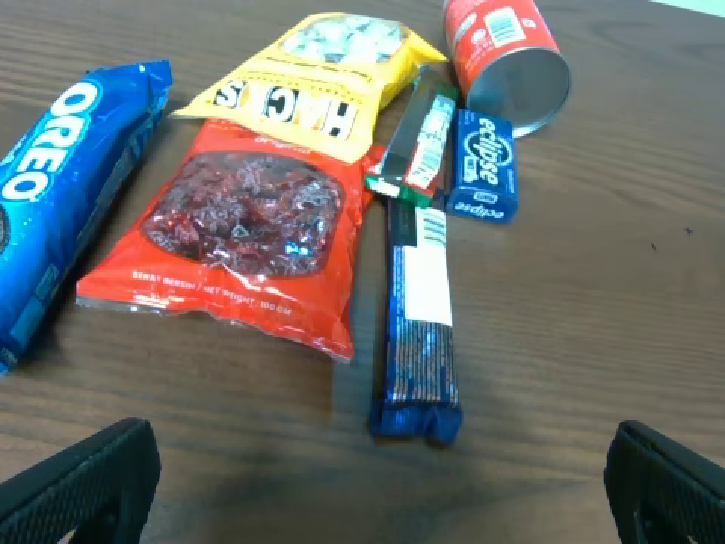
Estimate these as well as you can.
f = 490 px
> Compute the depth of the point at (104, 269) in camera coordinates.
19.5cm.
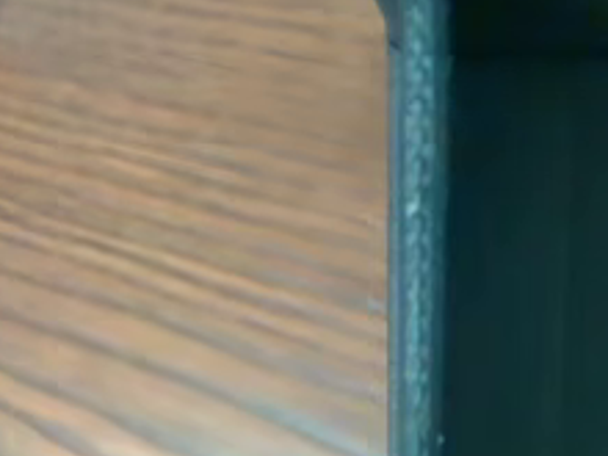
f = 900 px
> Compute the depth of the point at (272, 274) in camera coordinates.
23.3cm.
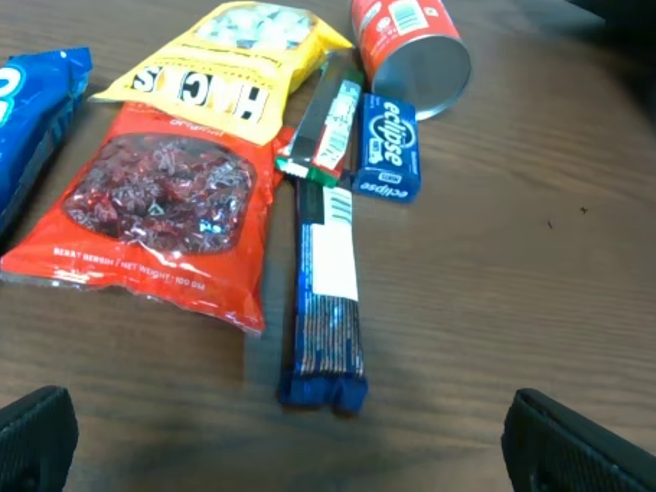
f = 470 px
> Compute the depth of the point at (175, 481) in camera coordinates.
17.6cm.
